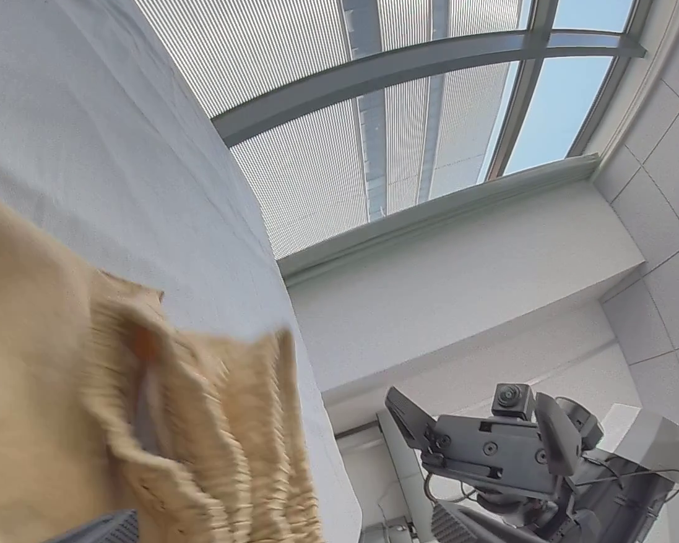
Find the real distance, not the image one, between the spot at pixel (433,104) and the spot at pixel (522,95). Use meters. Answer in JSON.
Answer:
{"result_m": 0.65}
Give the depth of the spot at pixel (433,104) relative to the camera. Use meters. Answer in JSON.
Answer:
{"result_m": 1.59}
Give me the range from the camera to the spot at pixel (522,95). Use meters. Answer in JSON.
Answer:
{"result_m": 1.74}
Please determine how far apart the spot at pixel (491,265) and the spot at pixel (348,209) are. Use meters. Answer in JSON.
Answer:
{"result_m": 0.99}
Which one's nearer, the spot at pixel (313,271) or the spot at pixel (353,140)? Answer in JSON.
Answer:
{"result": "spot at pixel (353,140)"}
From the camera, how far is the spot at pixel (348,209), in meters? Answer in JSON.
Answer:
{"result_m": 2.00}
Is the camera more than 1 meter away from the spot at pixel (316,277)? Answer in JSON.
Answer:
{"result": true}
